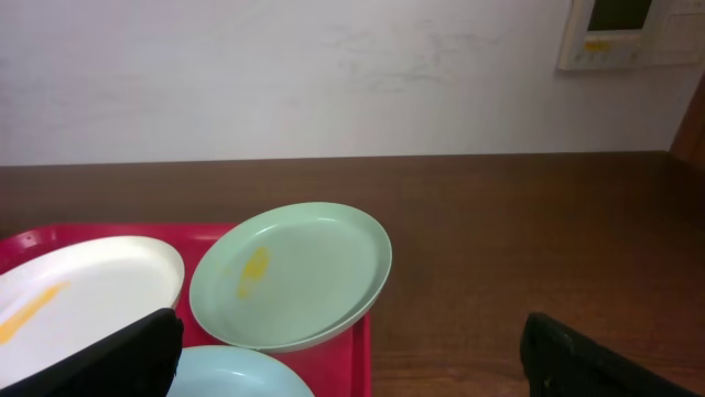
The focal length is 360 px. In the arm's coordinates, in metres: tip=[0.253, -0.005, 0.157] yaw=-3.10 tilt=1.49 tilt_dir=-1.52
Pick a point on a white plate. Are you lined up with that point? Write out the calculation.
White plate: pixel (76, 289)
Where the gripper would land if lowered straight down: below the picture
Offset right in the picture ≈ -0.274 m
Offset up in the picture ≈ 0.191 m
Picture right, in the arm's axes = (cos(yaw), sin(yaw)) = (cos(-3.10), sin(-3.10)) = (-0.999, -0.042)
Picture up, in the arm's axes = (-sin(yaw), cos(yaw)) = (0.042, -0.999)
Move = offset right * picture right + offset up * picture up = -0.274 * (-0.999, -0.042) + 0.191 * (0.042, -0.999) = (0.282, -0.179) m
Goal = tip + move = (0.253, -0.005) + (0.282, -0.179) = (0.535, -0.184) m
Distance to move = sqrt(0.282^2 + (-0.179)^2) = 0.334 m
Lined up (within 0.02 m)? 0.334 >= 0.02, so no
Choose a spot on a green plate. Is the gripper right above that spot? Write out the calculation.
Green plate: pixel (293, 274)
Where the gripper would land if lowered straight down: below the picture
Offset right in the picture ≈ -0.061 m
Offset up in the picture ≈ 0.202 m
Picture right, in the arm's axes = (cos(yaw), sin(yaw)) = (cos(-3.10), sin(-3.10)) = (-0.999, -0.042)
Picture up, in the arm's axes = (-sin(yaw), cos(yaw)) = (0.042, -0.999)
Move = offset right * picture right + offset up * picture up = -0.061 * (-0.999, -0.042) + 0.202 * (0.042, -0.999) = (0.069, -0.199) m
Goal = tip + move = (0.253, -0.005) + (0.069, -0.199) = (0.322, -0.204) m
Distance to move = sqrt(0.069^2 + (-0.199)^2) = 0.211 m
Lined up (within 0.02 m)? 0.211 >= 0.02, so no
